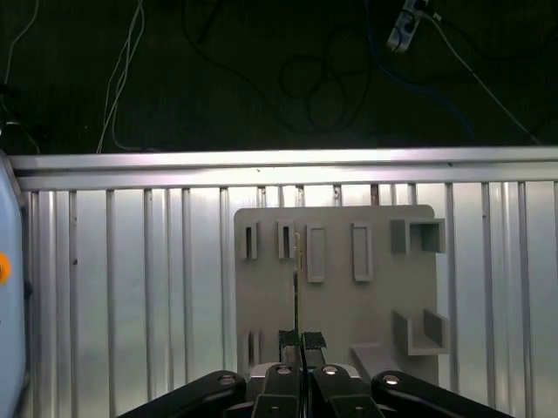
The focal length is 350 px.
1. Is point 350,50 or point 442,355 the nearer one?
point 442,355
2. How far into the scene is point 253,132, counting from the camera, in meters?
1.20
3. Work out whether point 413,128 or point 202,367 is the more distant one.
point 413,128
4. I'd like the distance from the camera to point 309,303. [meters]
0.35
